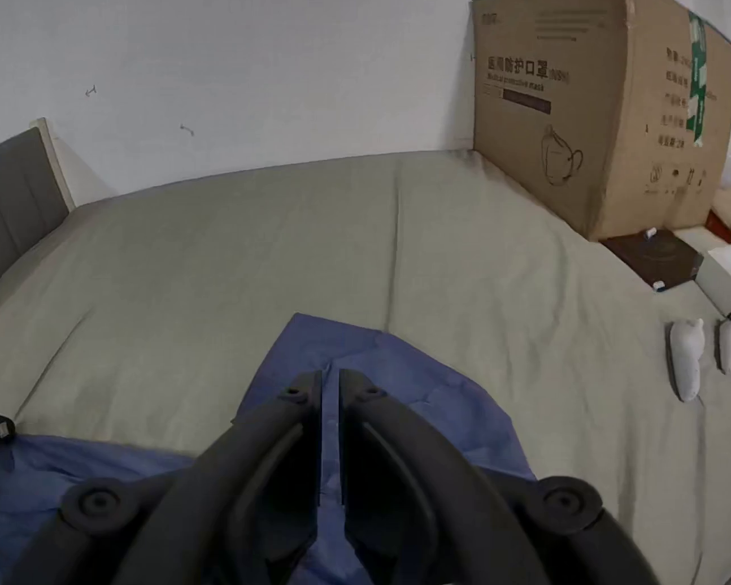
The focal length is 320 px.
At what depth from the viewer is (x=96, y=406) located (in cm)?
28.3

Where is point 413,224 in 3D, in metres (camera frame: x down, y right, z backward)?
(-0.122, 0.089, -0.572)

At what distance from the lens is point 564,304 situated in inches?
15.44

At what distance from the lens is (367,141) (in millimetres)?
910

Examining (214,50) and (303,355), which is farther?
(214,50)

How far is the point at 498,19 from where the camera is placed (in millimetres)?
583

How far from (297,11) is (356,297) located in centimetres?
80.8

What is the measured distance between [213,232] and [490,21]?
35.51 inches

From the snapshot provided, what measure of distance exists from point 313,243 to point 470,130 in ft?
2.393

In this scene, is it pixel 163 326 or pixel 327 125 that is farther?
pixel 327 125

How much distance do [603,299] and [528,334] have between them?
0.517 ft

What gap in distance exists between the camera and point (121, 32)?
539 mm

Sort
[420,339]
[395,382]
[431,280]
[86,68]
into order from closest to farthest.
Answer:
[395,382]
[420,339]
[431,280]
[86,68]

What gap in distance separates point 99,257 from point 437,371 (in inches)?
27.73

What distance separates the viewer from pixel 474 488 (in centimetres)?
5.7

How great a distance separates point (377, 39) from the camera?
0.716 meters

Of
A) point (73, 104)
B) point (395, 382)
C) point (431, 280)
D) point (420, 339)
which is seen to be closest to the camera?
point (395, 382)

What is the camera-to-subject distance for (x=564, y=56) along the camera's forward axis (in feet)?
1.420

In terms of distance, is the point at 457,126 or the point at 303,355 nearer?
the point at 303,355

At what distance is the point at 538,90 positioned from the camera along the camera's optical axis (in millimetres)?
552

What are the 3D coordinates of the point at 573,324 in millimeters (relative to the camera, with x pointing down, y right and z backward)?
(50, 269, -364)

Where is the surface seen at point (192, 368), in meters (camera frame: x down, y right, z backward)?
(0.096, -0.200, -0.339)

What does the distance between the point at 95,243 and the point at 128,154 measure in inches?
16.29
